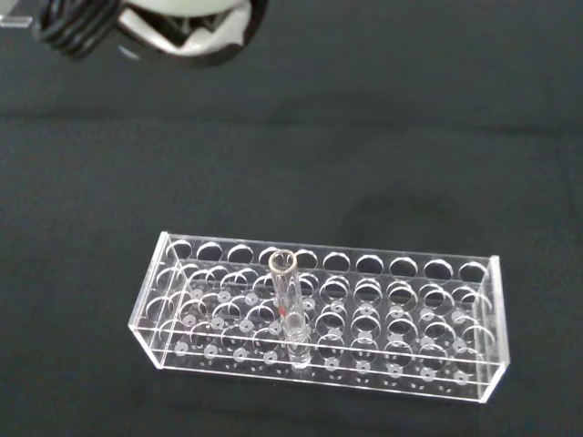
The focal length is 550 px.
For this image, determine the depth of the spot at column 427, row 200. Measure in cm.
Roughly 52.3 centimetres.
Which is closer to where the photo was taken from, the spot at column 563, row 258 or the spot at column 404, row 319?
The spot at column 404, row 319.
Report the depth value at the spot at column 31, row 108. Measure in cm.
Around 63.7 centimetres.
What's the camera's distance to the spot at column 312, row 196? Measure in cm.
53.4 centimetres.
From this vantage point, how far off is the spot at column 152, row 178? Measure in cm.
Maybe 56.1 centimetres.
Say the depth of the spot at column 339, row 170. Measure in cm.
That's 55.3 centimetres.
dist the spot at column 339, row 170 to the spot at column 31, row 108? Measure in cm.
I get 36.1 centimetres.
